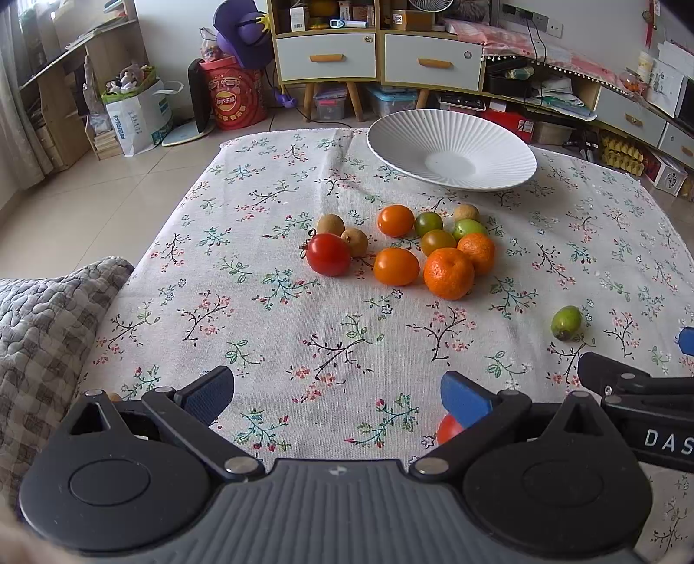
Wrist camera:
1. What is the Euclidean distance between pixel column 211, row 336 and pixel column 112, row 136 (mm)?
1622 millimetres
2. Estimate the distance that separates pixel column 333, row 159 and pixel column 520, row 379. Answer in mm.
325 millimetres
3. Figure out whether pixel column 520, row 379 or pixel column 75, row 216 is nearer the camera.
pixel column 520, row 379
